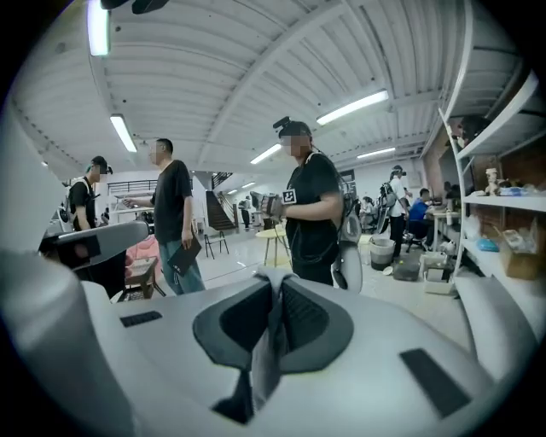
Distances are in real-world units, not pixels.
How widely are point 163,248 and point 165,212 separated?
1.096ft

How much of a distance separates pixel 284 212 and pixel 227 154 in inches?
144.45

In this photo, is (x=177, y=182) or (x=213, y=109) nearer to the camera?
(x=177, y=182)

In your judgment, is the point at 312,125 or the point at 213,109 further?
the point at 312,125

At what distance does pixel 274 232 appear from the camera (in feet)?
6.32

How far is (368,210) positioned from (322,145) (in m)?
2.52

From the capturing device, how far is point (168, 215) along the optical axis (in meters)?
0.84

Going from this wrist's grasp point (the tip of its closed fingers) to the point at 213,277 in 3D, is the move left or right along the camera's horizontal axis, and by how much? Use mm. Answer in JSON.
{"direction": "left", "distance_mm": 1068}

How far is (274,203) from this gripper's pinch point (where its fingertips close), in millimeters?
480

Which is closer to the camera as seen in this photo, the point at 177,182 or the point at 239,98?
the point at 177,182

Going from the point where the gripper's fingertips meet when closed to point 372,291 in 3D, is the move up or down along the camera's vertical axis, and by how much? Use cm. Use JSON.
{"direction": "down", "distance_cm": 84.8}

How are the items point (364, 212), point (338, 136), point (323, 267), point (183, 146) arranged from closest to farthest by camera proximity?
point (323, 267), point (183, 146), point (338, 136), point (364, 212)

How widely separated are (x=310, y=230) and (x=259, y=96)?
2.26 meters

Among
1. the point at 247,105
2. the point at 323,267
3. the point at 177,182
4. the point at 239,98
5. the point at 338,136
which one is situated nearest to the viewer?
the point at 323,267

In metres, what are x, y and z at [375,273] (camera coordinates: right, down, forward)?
(1.442, 0.862, 1.513)

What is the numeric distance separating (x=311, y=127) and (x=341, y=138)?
1.18 m

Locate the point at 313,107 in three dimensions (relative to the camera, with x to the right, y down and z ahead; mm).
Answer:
(673, -2011, 1932)

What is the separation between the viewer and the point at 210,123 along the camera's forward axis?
2.04m

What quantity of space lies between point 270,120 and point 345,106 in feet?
4.87

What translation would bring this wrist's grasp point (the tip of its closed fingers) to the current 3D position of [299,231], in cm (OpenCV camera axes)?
(11.9, 3.1, 52.2)

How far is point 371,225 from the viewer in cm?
374.9

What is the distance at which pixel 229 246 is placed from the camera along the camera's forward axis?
12.313 ft

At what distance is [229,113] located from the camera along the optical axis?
5.548ft

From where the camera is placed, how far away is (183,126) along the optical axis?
1890 mm

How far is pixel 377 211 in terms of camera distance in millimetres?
3525

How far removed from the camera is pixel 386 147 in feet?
10.10

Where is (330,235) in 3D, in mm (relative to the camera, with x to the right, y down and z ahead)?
(257, 98, 590)
